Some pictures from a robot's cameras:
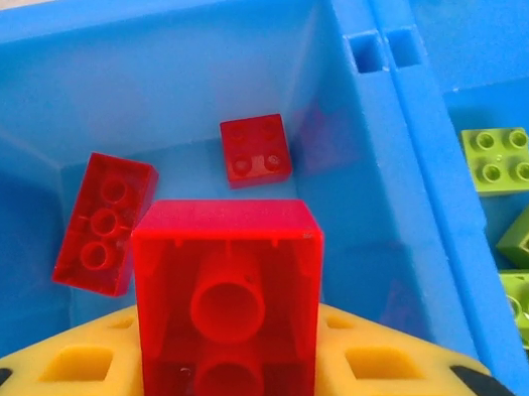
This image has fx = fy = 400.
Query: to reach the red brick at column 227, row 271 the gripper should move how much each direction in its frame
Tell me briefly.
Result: It's 0.1 centimetres left, 3.1 centimetres up and 1.7 centimetres back.
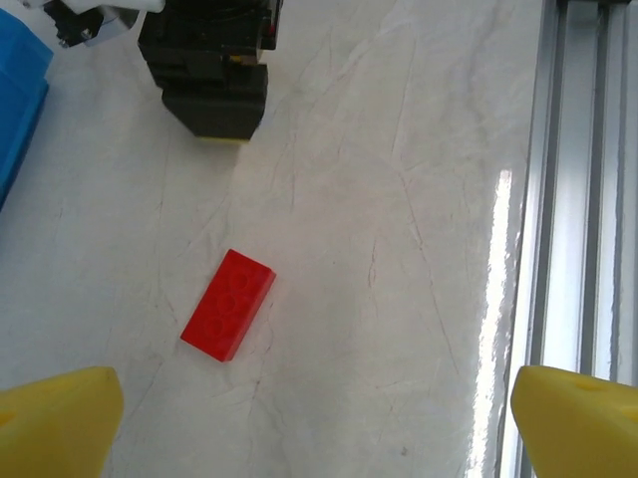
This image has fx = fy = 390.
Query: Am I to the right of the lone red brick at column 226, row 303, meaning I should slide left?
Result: yep
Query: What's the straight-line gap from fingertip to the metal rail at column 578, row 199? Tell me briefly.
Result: Close to 25.5 centimetres.
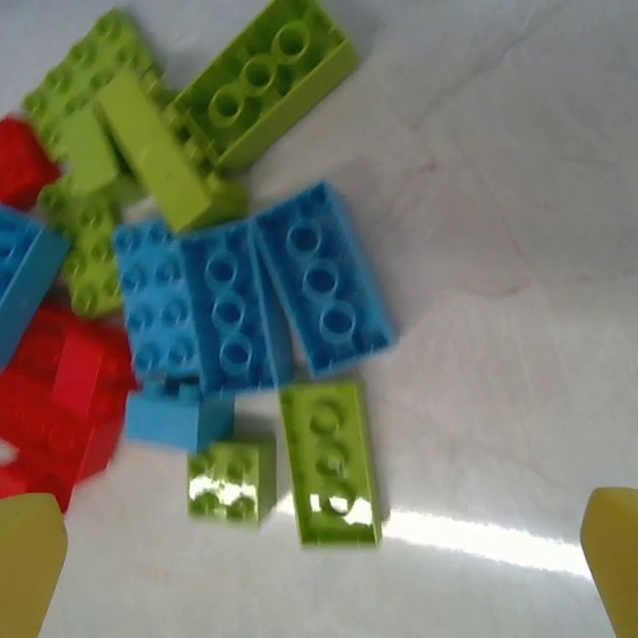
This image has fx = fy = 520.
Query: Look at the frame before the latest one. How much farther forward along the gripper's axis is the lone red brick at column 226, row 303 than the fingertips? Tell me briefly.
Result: Roughly 13.4 centimetres ahead of the tips.
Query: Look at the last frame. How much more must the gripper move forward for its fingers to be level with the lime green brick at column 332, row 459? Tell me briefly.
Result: Estimated 9.1 centimetres.
